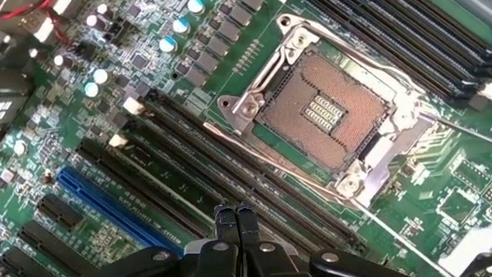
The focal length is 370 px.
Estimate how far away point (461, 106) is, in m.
0.191
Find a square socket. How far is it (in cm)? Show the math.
Location: (325, 107)
Edge pixels: (281, 82), (367, 143)
Span in pixels = sqrt((367 - 281)^2 + (143 - 82)^2) = 105 px
Physical span ≈ 5.8 cm
Depth = focal length * physical span / span in pixels = 370 * 5.8 / 105 = 20.4 cm
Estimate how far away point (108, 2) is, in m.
0.210
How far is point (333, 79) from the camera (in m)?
0.201
